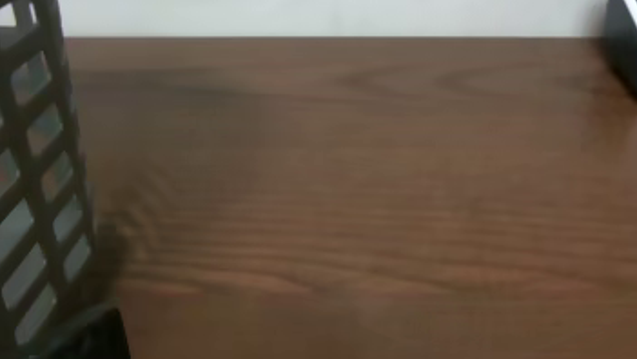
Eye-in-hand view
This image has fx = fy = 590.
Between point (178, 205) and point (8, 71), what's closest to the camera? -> point (8, 71)
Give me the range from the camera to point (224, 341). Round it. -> It's about 31 centimetres away.
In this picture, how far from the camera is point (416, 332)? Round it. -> Roughly 30 centimetres.
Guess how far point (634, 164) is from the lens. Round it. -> That's 39 centimetres.
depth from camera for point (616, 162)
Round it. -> Its depth is about 40 centimetres.
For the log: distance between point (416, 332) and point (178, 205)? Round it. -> My estimate is 18 centimetres.
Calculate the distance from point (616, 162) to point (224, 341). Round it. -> About 29 centimetres.
